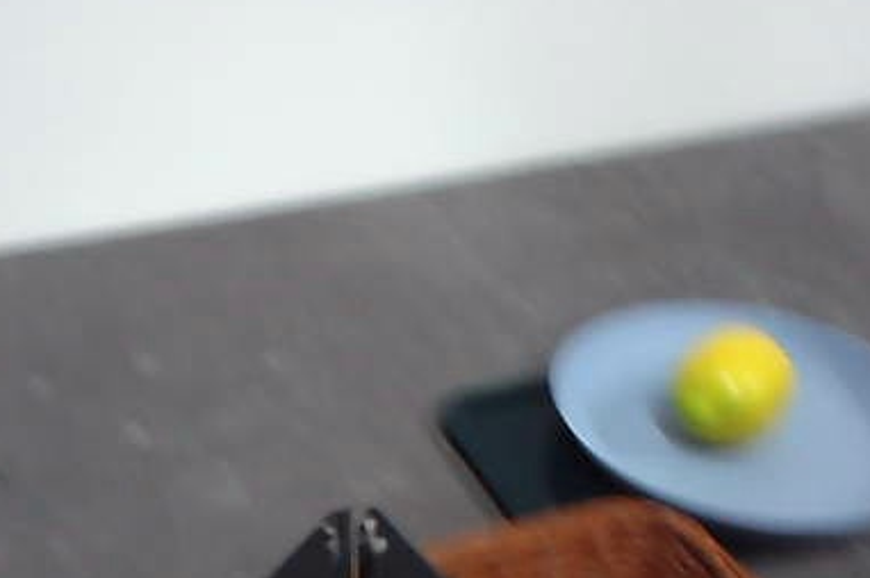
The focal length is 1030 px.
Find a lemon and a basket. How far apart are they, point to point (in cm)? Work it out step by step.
Lemon: pixel (734, 381), depth ≈ 54.2 cm
Basket: pixel (565, 572), depth ≈ 43.3 cm
Offset across the image ≈ 13.4 cm
Depth offset = 54.2 − 43.3 = 10.9 cm
Total distance = √(offset across the image² + depth offset²) = √(13.4² + 10.9²) = 17.3 cm
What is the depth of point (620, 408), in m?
0.594
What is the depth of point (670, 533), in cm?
43.1
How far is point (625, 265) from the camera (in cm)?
75.4
